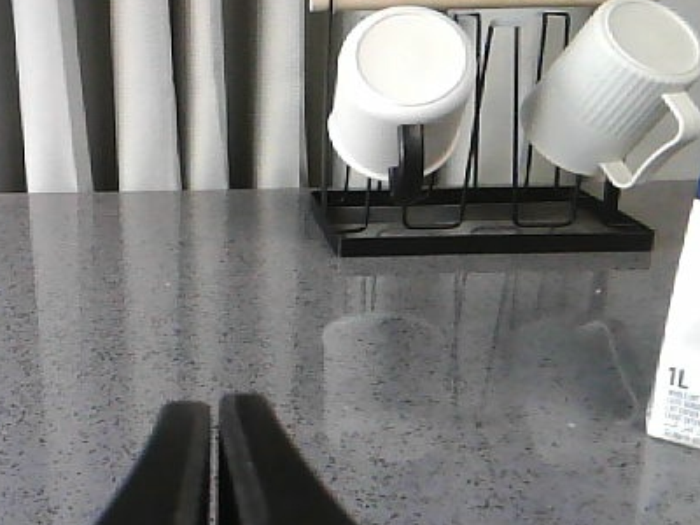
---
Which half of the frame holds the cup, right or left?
right

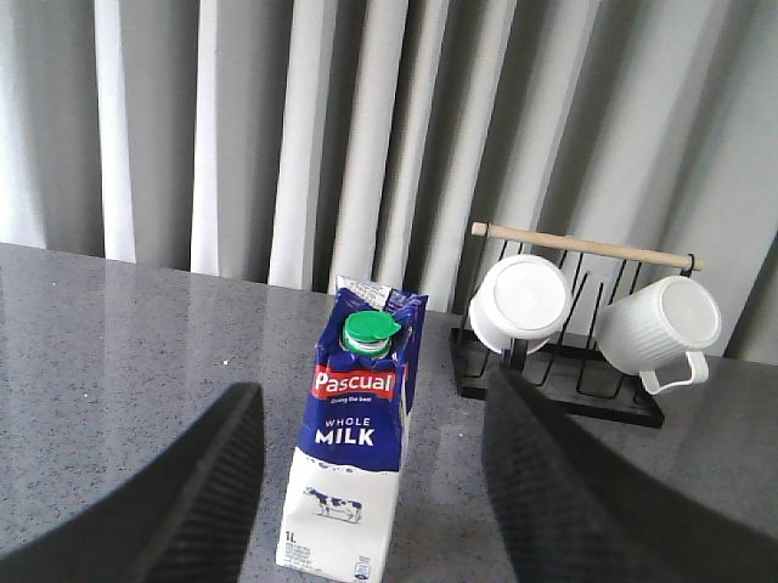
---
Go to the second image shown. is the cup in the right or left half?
right

